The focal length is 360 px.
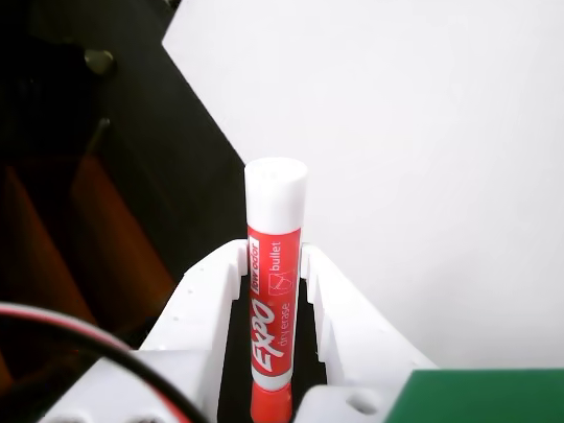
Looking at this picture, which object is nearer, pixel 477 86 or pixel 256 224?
pixel 256 224

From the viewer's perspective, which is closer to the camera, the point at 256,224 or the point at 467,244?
the point at 256,224

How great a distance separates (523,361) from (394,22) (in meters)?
0.286

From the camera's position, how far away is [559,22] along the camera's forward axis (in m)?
0.234

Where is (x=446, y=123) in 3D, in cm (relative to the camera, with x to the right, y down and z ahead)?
(12.8, -6.8, 28.4)

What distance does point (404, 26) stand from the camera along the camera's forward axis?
0.940 ft

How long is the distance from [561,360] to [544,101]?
0.623 feet

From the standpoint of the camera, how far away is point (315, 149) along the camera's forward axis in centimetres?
35.1

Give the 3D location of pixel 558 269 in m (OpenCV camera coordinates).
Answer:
(0.197, 0.042, 0.262)

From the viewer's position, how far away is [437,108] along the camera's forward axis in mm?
286

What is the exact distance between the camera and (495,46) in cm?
25.6

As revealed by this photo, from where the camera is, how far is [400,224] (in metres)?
0.321

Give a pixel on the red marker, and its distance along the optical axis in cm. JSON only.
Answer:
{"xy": [274, 303], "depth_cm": 14.7}

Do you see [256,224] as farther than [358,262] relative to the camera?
No

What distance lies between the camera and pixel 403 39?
288 mm

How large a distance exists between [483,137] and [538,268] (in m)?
0.104

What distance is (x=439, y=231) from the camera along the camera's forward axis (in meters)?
0.303

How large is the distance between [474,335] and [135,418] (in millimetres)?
309
